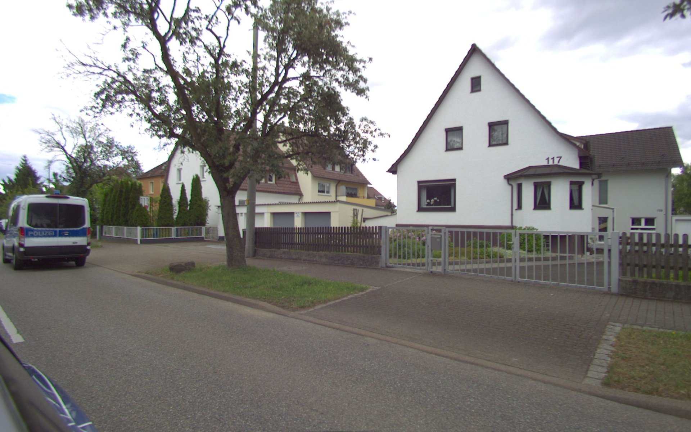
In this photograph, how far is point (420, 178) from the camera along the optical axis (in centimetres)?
1928

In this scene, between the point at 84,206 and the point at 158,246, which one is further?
the point at 158,246

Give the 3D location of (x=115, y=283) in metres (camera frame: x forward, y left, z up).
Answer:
(9.21, 5.77, -1.72)

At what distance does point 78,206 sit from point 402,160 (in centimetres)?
1478

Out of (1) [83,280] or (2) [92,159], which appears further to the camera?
(2) [92,159]

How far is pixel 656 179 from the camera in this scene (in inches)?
1056

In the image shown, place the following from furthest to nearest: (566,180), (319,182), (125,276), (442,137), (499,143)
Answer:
(319,182) > (442,137) > (499,143) > (566,180) > (125,276)

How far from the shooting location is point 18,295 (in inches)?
302

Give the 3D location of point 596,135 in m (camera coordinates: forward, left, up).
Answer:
(32.70, -23.35, 7.01)

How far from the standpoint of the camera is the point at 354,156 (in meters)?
10.5

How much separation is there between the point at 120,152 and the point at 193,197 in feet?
17.7

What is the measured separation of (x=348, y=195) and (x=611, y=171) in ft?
89.0

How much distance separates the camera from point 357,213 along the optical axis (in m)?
18.8

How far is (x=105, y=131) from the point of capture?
2201cm

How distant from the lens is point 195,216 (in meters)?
26.3

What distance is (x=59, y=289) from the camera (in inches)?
340

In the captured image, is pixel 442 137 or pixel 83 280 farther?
pixel 442 137

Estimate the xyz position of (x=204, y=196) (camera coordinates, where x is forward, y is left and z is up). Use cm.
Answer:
(3077, 1157, 157)

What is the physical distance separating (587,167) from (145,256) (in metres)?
20.8

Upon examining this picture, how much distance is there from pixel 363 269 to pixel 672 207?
2848cm

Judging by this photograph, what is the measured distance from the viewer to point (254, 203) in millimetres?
14295

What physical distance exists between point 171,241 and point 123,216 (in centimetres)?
404

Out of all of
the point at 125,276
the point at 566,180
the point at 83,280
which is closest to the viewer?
the point at 83,280
